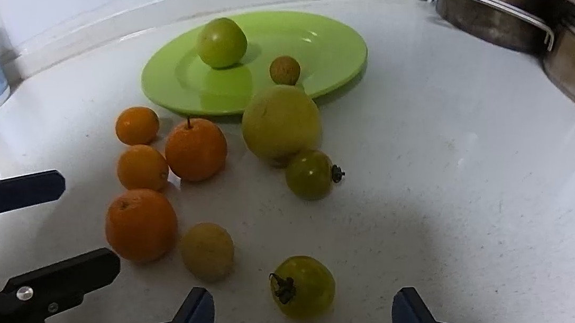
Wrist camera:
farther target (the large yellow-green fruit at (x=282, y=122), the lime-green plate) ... lime-green plate
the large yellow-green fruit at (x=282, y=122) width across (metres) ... 0.048
